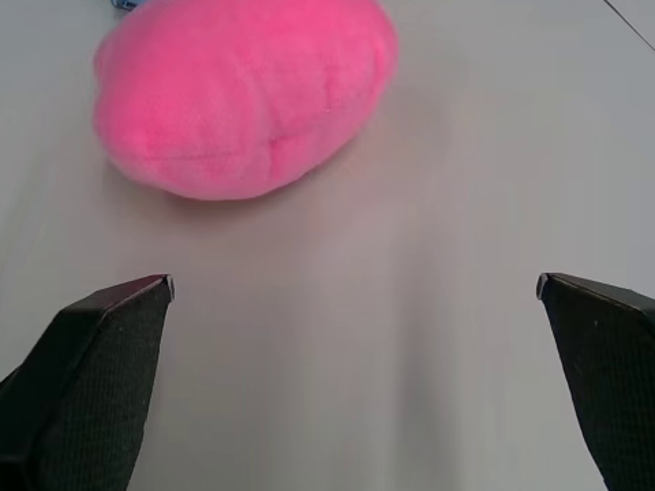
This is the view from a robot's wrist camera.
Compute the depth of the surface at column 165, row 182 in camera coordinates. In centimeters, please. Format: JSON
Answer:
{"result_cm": 14.7}
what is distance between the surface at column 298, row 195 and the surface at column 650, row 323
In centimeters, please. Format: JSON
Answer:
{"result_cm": 12.9}
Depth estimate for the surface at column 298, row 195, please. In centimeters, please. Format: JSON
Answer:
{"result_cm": 18.6}
